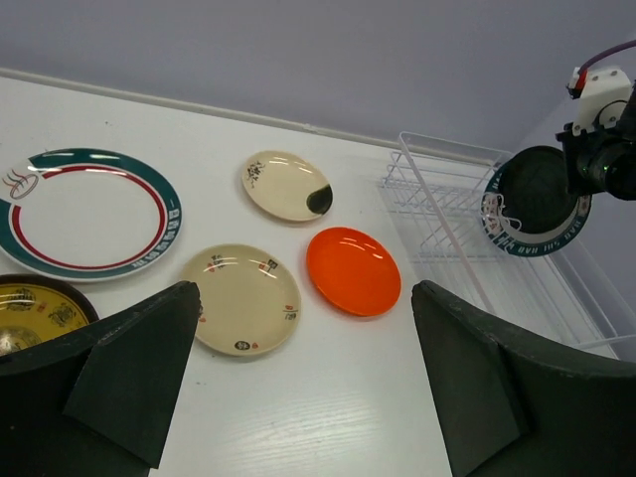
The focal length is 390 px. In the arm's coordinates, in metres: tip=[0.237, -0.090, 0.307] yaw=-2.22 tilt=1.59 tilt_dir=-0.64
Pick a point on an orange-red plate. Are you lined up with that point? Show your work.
Orange-red plate: at (354, 272)
Where the gripper would land if lowered vertically: (195, 453)
Gap right in the image ≈ 0.177 m
Gap up in the image ≈ 0.252 m
Image right, in the arm's axes = (cos(yaw), sin(yaw)) = (cos(-2.22), sin(-2.22)) = (-0.605, -0.797)
Image up, in the arm's axes = (-sin(yaw), cos(yaw)) = (0.797, -0.605)
Move = gap right · image right + gap up · image up = 0.177 · (-0.605, -0.797) + 0.252 · (0.797, -0.605) = (0.094, -0.294) m
Target = tip + move = (0.237, -0.090) + (0.094, -0.294) = (0.331, -0.384) m
Length of the move = √(0.094² + (-0.294)²) = 0.309 m
Lined up (within 0.02 m)? 0.309 ≥ 0.02, so no
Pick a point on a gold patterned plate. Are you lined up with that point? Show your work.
Gold patterned plate: at (43, 308)
Where the gripper would land if lowered vertically: (195, 453)
Gap right in the image ≈ -0.170 m
Gap up in the image ≈ 0.112 m
Image right, in the arm's axes = (cos(yaw), sin(yaw)) = (cos(-2.22), sin(-2.22)) = (-0.605, -0.797)
Image up, in the arm's axes = (-sin(yaw), cos(yaw)) = (0.797, -0.605)
Move = gap right · image right + gap up · image up = -0.170 · (-0.605, -0.797) + 0.112 · (0.797, -0.605) = (0.192, 0.068) m
Target = tip + move = (0.237, -0.090) + (0.192, 0.068) = (0.429, -0.022) m
Length of the move = √(0.192² + 0.068²) = 0.204 m
Lined up (within 0.02 m)? 0.204 ≥ 0.02, so no
